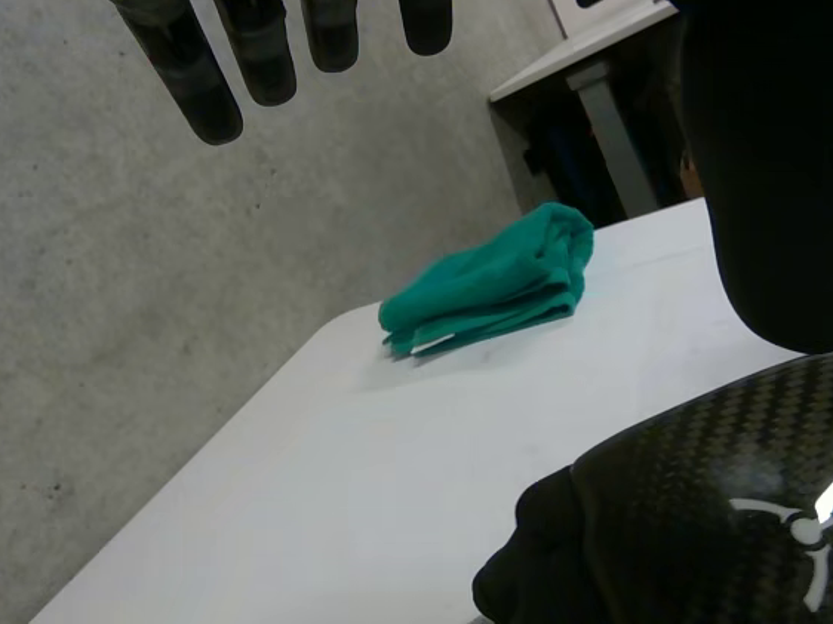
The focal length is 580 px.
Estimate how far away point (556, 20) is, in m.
2.530
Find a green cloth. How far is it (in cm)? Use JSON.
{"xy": [489, 285], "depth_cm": 54.9}
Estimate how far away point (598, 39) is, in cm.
156.6
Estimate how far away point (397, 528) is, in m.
0.384
